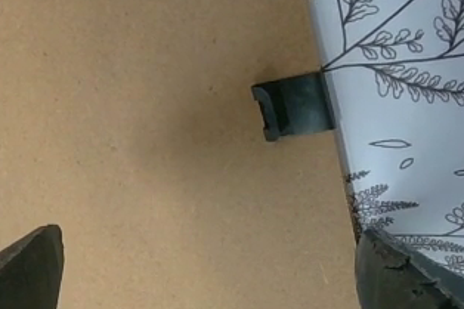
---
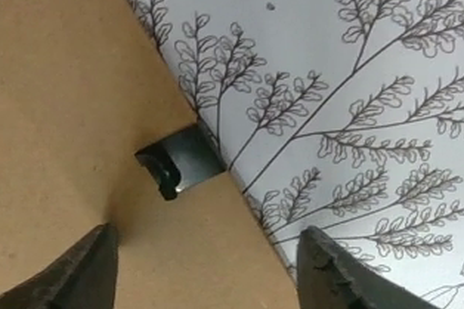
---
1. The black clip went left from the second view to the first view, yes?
No
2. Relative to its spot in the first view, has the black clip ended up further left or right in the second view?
Left
